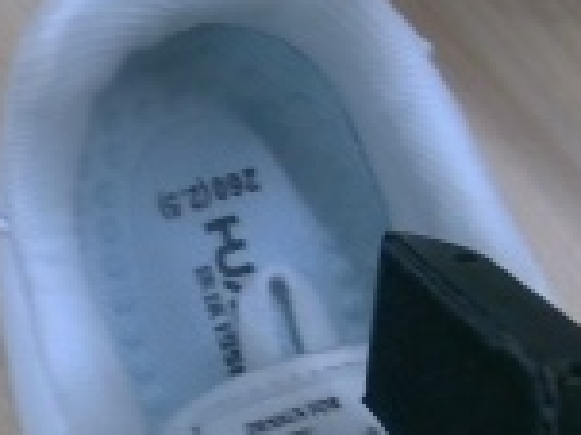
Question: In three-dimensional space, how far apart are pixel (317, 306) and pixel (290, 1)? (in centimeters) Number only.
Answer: 6.2

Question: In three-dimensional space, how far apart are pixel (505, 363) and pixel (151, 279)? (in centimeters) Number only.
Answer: 9.5

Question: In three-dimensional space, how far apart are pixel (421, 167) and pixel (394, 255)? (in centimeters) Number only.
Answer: 4.3

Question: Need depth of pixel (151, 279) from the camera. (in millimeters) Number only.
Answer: 165

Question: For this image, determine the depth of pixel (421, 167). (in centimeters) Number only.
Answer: 14.0

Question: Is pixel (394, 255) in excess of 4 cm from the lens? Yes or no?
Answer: yes

